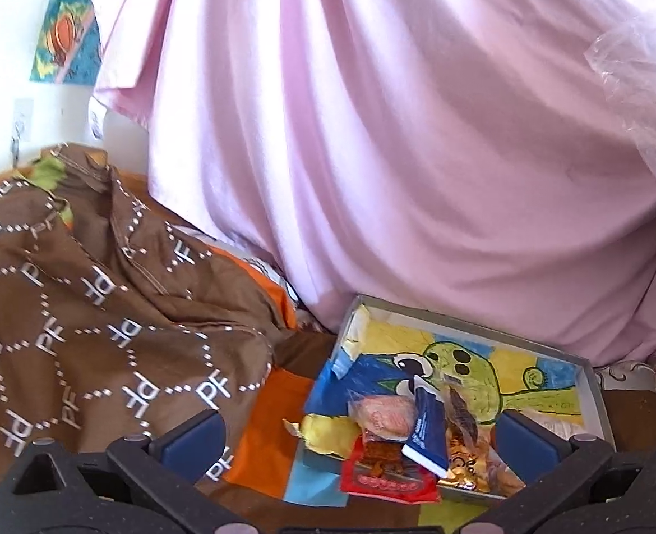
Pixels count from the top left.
[request] The pinkish cake at (x=384, y=414) vs the spot at (x=389, y=78), which is nearer the lens?
[reply] pinkish cake at (x=384, y=414)
[request] Give me the direct distance from the striped bedcover at (x=272, y=430) to the pinkish cake at (x=384, y=414). I need it in inches. Leave out the unit.
[reply] 4.5
[request] Can you tell how far the gold-wrapped snack at (x=464, y=467) is from the camera in inches? Leave out the unit.
[reply] 13.6
[request] Of the red packet at (x=388, y=473) and the spot at (x=591, y=250), which has the smaller depth?
[reply] red packet at (x=388, y=473)
[request] depth of the grey tray at (x=594, y=391)
I need it in inches. Leave out the unit.
[reply] 18.1
[request] Is the striped bedcover at (x=272, y=430) more remote from the camera than the brown patterned quilt at (x=47, y=318)?
[reply] Yep
